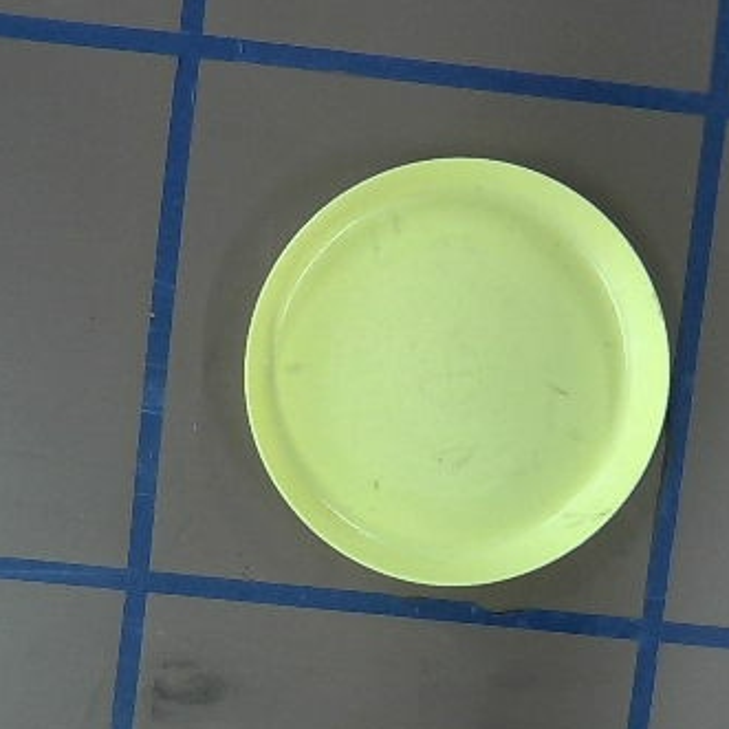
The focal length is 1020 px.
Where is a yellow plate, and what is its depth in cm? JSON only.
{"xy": [454, 368], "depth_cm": 45.6}
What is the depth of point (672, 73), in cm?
45.1
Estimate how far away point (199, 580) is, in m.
0.464
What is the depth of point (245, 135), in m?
0.448
